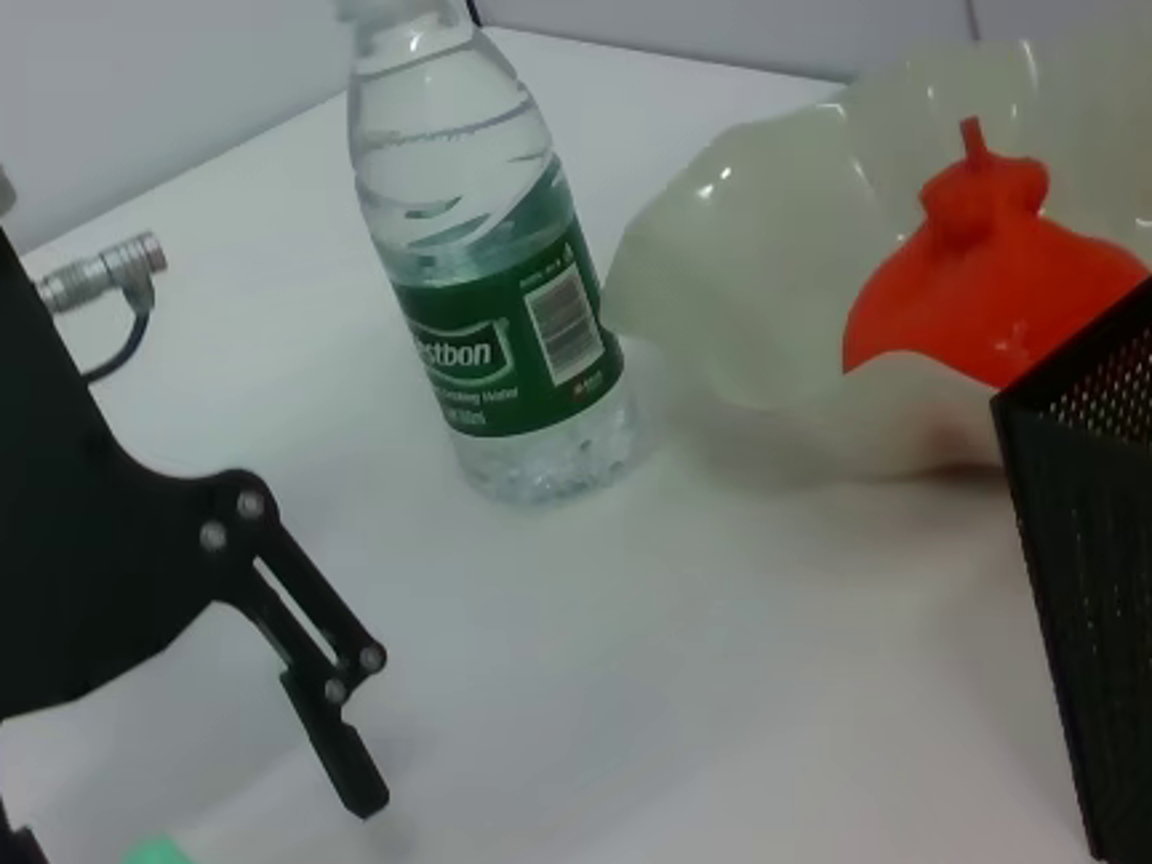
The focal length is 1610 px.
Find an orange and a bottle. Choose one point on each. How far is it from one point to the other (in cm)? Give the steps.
Orange: at (985, 268), depth ~ 41.2 cm
Bottle: at (478, 241), depth ~ 45.2 cm
Offset across the image ~ 12.6 cm
Depth offset = 45.2 - 41.2 = 4.0 cm
Distance = sqrt(offset across the image**2 + depth offset**2) = sqrt(12.6**2 + 4.0**2) = 13.2 cm
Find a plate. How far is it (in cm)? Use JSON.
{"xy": [769, 257], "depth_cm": 53.1}
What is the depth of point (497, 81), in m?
0.45
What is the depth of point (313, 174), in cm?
84.1
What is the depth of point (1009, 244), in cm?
41.1
